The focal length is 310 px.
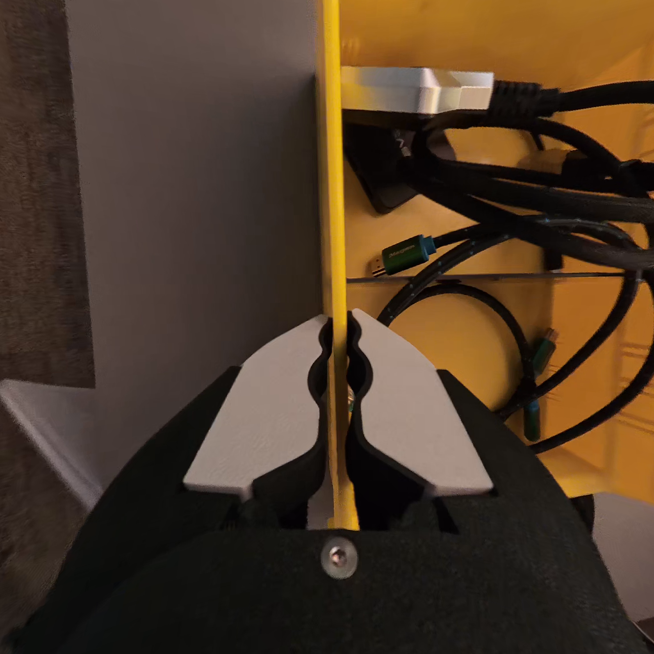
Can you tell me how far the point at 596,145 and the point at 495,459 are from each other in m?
0.193

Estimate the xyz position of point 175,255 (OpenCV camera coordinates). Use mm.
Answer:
(-91, -42, 197)

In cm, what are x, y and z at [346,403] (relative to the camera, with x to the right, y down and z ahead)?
(0.8, 3.1, 12.5)

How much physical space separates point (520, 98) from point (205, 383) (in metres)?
0.223

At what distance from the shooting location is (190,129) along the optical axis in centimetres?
19.3

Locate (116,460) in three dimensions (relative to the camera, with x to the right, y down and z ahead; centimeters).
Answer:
(-13.1, 8.4, 20.1)

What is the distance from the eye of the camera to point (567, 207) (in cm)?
10.6

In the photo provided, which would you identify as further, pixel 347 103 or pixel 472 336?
pixel 472 336

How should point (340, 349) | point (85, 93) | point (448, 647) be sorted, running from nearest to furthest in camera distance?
point (448, 647), point (340, 349), point (85, 93)

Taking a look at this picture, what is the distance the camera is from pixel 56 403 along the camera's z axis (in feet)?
1.291

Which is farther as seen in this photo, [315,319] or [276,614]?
[315,319]

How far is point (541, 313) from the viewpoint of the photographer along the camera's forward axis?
23.9 cm

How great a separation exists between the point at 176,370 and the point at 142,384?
0.021 m

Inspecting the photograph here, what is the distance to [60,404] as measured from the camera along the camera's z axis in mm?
391

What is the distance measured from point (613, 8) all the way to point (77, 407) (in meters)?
0.560

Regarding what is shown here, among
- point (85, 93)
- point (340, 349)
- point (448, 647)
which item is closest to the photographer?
point (448, 647)

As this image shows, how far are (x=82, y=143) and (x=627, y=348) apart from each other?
0.348 m

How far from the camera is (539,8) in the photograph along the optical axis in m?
0.158

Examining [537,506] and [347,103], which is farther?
[347,103]

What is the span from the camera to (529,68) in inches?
7.70

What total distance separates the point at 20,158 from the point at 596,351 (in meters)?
1.205

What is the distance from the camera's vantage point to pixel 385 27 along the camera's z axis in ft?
0.551

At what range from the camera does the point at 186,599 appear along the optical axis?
0.044 metres
